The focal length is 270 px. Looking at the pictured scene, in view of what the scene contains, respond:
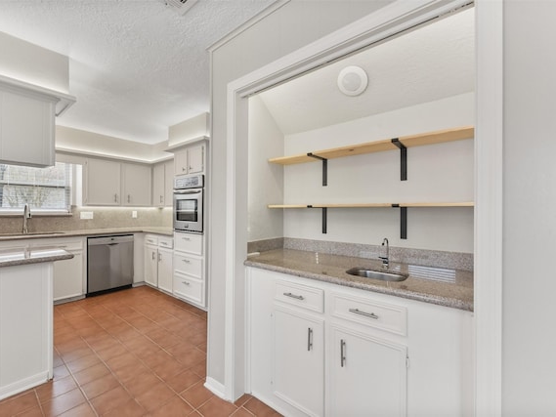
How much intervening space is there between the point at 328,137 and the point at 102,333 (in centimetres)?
301

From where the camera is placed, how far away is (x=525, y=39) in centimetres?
90

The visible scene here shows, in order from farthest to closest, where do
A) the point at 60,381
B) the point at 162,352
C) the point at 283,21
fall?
the point at 162,352 → the point at 60,381 → the point at 283,21

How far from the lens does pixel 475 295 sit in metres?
0.97

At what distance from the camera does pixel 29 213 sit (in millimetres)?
3625

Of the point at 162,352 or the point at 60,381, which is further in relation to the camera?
the point at 162,352

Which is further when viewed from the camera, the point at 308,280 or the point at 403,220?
the point at 403,220

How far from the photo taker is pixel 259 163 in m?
2.45

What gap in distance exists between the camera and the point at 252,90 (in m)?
1.77

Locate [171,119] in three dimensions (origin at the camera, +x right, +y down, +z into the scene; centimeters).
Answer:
(-150, -126, 376)

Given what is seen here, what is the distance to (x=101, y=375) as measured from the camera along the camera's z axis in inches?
80.5

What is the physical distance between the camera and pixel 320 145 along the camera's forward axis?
248cm

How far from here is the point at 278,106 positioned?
247 cm

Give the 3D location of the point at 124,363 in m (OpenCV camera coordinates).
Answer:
(-1.28, 1.29, 2.21)

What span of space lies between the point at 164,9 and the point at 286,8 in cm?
80

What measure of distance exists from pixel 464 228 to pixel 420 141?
2.14ft

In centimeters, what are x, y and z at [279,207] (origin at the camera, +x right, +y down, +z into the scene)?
(2, -1, 248)

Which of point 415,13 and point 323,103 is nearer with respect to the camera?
point 415,13

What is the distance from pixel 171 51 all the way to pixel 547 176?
96.5 inches

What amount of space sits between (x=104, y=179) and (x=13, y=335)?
2990 millimetres

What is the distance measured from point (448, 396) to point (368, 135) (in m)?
1.76

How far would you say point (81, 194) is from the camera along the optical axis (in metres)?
4.06

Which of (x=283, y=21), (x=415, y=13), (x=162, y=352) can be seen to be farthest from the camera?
(x=162, y=352)
